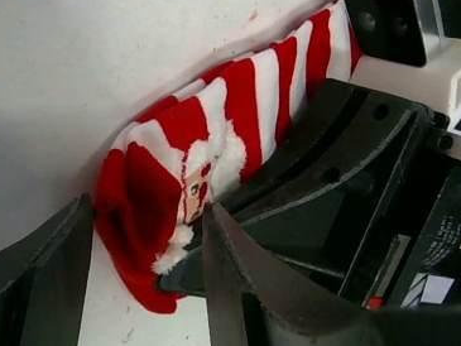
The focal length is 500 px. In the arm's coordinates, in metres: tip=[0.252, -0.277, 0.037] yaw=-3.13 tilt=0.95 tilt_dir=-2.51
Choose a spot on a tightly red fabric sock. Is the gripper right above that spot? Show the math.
Tightly red fabric sock: at (197, 143)
Spot straight below the gripper: (99, 189)
Offset right in the image ≈ 0.042 m
Offset up in the image ≈ 0.006 m
Image right, in the arm's axes = (cos(yaw), sin(yaw)) = (cos(-3.13), sin(-3.13)) = (-1.000, -0.012)
Image up, in the arm's axes = (-sin(yaw), cos(yaw)) = (0.012, -1.000)
Move = offset right · image right + offset up · image up = 0.042 · (-1.000, -0.012) + 0.006 · (0.012, -1.000) = (-0.042, -0.007) m
Target = tip + move = (0.252, -0.277) + (-0.042, -0.007) = (0.210, -0.284) m
Length of the move = √((-0.042)² + (-0.007)²) = 0.043 m
Lined up (within 0.02 m)? 0.043 ≥ 0.02, so no
